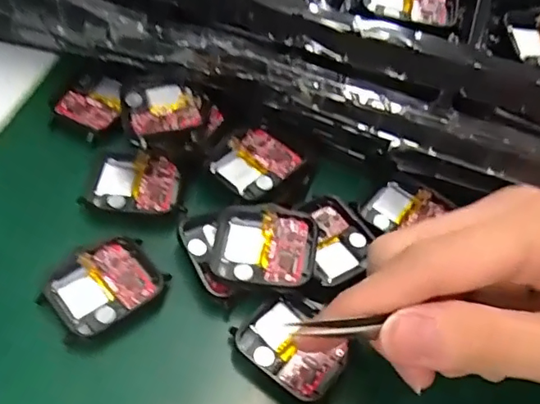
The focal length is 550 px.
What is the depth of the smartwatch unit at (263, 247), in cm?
23.0
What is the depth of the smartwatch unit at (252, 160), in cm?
25.5
